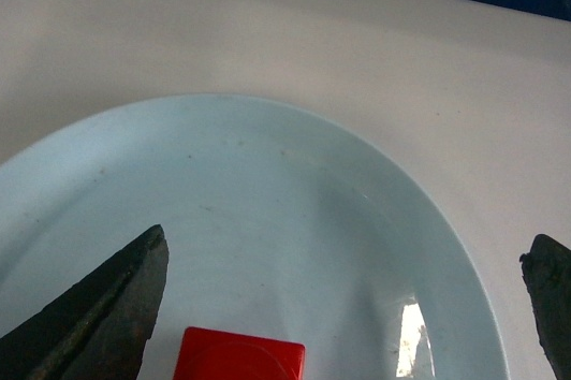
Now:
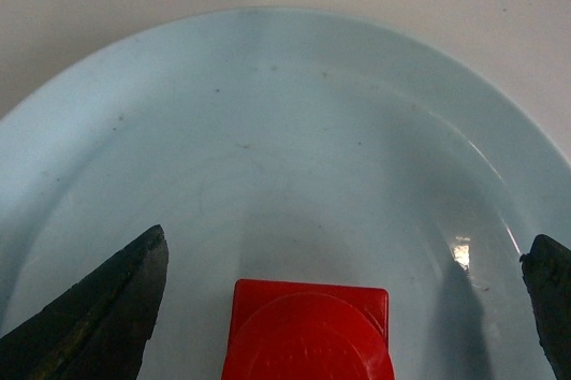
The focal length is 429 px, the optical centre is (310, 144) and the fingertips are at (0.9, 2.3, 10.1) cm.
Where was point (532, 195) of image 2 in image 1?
[440, 277]
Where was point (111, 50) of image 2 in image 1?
[104, 116]
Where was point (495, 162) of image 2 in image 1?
[412, 245]
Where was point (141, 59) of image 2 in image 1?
[127, 125]
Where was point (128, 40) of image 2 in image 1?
[119, 108]
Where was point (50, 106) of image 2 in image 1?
[43, 157]
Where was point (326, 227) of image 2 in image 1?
[267, 286]
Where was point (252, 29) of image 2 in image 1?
[226, 110]
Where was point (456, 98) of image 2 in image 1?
[388, 188]
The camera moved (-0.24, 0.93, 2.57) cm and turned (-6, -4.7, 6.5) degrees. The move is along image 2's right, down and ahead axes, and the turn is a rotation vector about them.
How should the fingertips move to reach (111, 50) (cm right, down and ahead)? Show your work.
Same point in image 1: (104, 116)
Lens distortion: small
Corrected for the turn = (104, 116) rotated by (6, 4.7, -6.5) degrees = (140, 93)
Parallax in y = 93 - 50 = 43 px
Pixels from centre = 93 - 144 = -51 px
Depth = (focal length · move down - pixels from centre · move ahead) / parallax = (429 · 0.93 - (-51) · 2.57) / 43 = (398.97 - (-131.07)) / 43 = 530.04 / 43 = 12.3 cm
Right of the camera = (x - centre x) · depth / focal length = (111 - 310) · 12.3 / 429 = -5.7 cm
Down from the camera = (y - centre y) · depth / focal length = (50 - 144) · 12.3 / 429 = -2.7 cm
From the fingertips = (right, down, depth) - fingertips = (-5.7, -2.7, 12.3) - (0.9, 2.3, 10.1) = (-6.6, -5.0, 2.2) cm
Between the fingers? no
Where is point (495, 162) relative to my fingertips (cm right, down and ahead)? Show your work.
Same point in image 1: (412, 245)
Lens distortion: small
Corrected for the turn = (412, 245) rotated by (6, 4.7, -6.5) degrees = (456, 186)
Parallax in x = 456 - 495 = -39 px
Pixels from centre = 456 - 310 = 146 px
Depth = (focal length · move right - pixels from centre · move ahead) / parallax = (429 · (-0.24) - 146 · 2.57) / (-39) = (-102.96 - 375.22) / (-39) = -478.18 / (-39) = 12.3 cm
Right of the camera = (x - centre x) · depth / focal length = (495 - 310) · 12.3 / 429 = 5.3 cm
Down from the camera = (y - centre y) · depth / focal length = (162 - 144) · 12.3 / 429 = 0.5 cm
From the fingertips = (right, down, depth) - fingertips = (5.3, 0.5, 12.3) - (0.9, 2.3, 10.1) = (4.4, -1.8, 2.2) cm
Between the fingers? no
